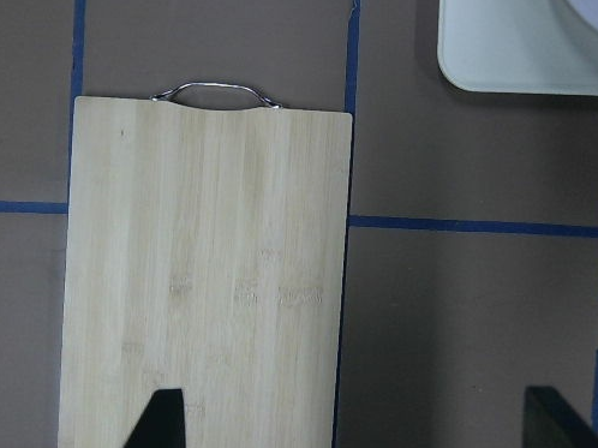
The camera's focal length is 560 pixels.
i need the depth for the surface at (169, 356)
1) 50 cm
2) 84 cm
1)
What's the camera's distance to the surface at (538, 230)?
1) 17 cm
2) 84 cm
3) 50 cm
4) 29 cm
3)
How far away does the surface at (306, 250) sit from the point where this was shot?
1) 49 cm
2) 137 cm
3) 82 cm
4) 30 cm
1)
Could you tell me how far apart the surface at (444, 381) and the surface at (448, 333) really are?
1) 1 cm
2) 4 cm
3) 2 cm
4) 8 cm
2)
Along the viewing direction, how far away is the surface at (70, 183)?
1) 89 cm
2) 163 cm
3) 27 cm
4) 49 cm
4)
How far is the surface at (444, 381) from me, looking through this camera?
1) 51 cm
2) 35 cm
1)
